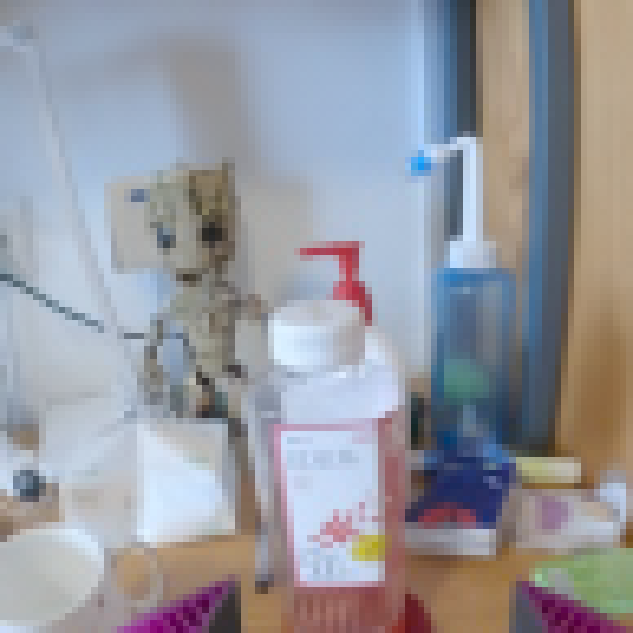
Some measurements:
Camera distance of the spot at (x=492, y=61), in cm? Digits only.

45.8

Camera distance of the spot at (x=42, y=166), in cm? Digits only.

49.4

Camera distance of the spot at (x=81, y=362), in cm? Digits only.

55.7

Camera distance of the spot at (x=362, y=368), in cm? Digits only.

22.9

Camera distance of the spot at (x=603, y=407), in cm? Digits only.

36.5

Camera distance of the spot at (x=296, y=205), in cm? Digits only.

55.0

